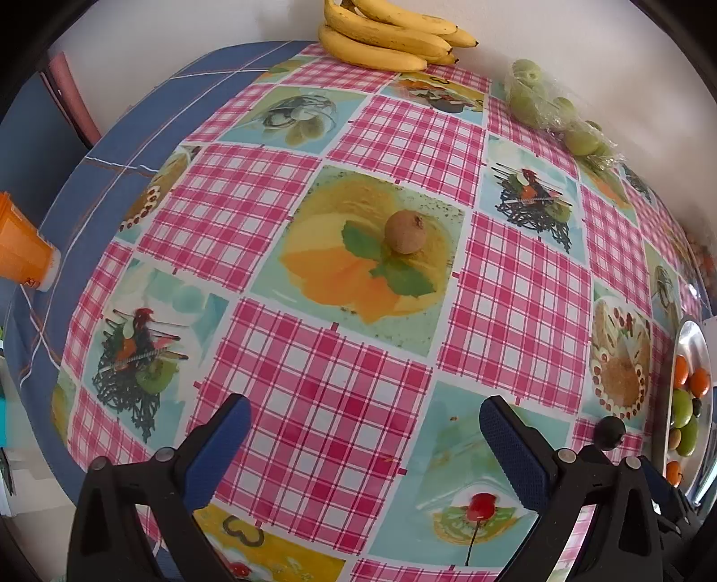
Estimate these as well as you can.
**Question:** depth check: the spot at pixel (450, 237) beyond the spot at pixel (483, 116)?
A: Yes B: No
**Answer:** B: No

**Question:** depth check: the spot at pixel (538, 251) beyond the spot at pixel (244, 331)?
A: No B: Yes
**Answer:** B: Yes

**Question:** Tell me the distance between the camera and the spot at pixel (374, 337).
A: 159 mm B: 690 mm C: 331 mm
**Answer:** A: 159 mm

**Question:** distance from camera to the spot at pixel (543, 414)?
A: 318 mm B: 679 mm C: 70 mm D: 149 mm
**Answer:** D: 149 mm

